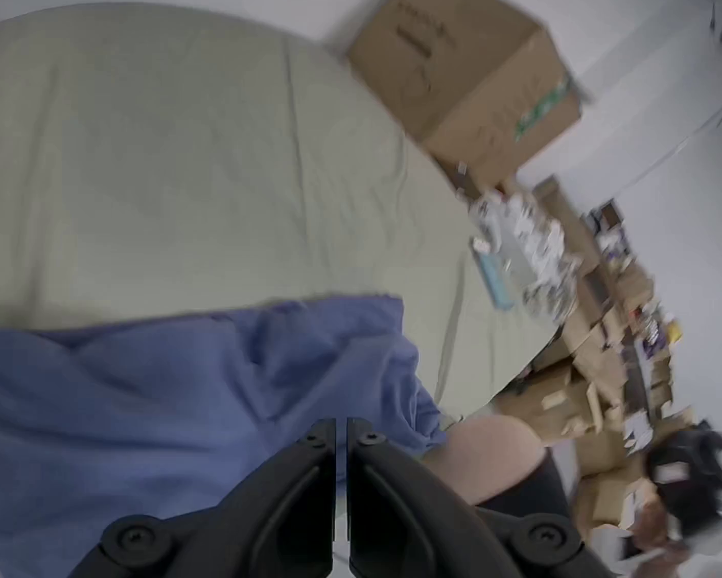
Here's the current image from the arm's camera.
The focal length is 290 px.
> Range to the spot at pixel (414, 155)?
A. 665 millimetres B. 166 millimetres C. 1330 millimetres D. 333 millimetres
A
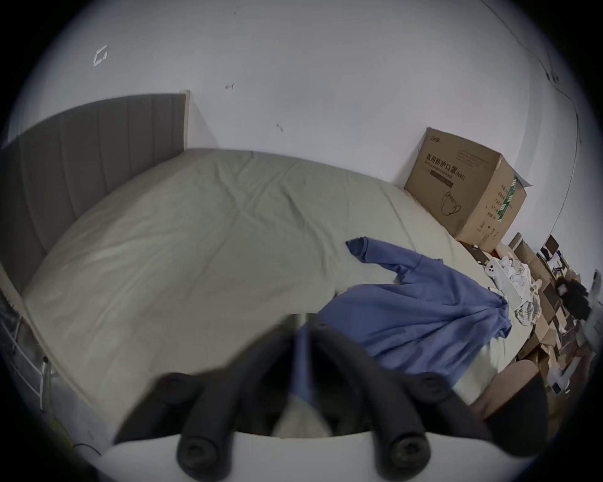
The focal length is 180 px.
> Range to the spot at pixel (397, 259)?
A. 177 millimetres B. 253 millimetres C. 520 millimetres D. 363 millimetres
D
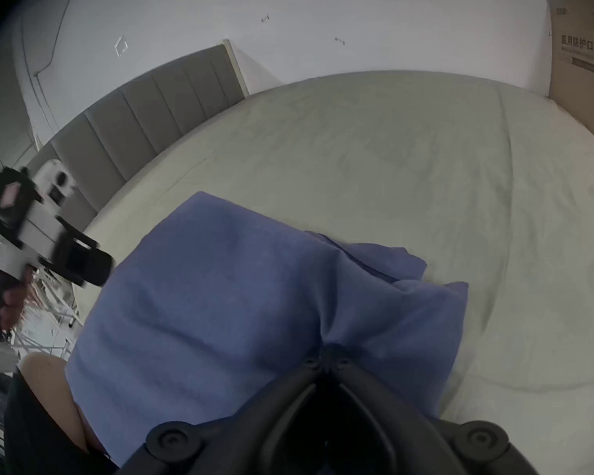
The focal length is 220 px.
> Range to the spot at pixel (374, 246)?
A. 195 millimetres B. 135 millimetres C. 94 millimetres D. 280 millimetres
B
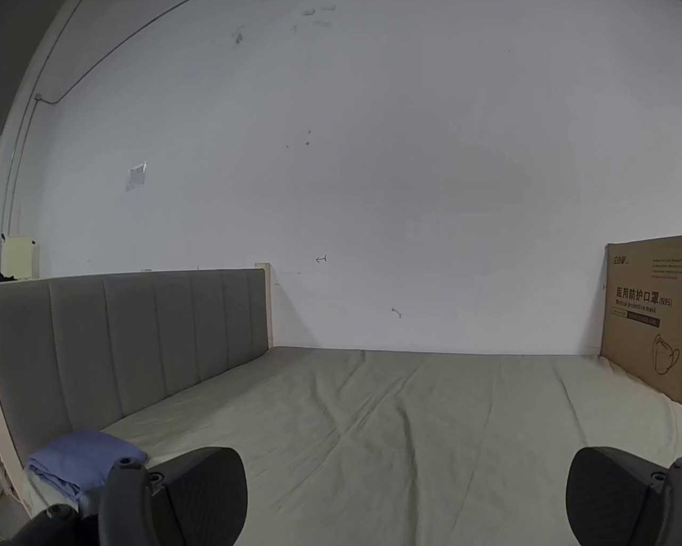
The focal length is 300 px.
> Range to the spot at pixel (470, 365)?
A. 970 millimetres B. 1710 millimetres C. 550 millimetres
A
